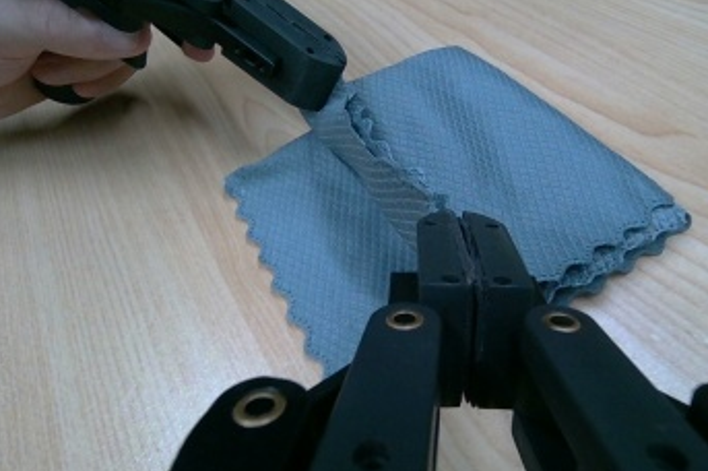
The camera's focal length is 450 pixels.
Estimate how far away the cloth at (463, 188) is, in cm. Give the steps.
Actual size ≈ 12.8 cm
Edge pixels: (265, 262), (594, 140)
Apparent size = √((594 − 265)² + (262 − 140)²) = 351 px
Depth = focal length × actual size ÷ apparent size = 450 × 12.8 ÷ 351 = 16.4 cm
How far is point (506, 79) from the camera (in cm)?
19.0
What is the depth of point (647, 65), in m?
0.205
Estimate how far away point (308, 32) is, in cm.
15.6
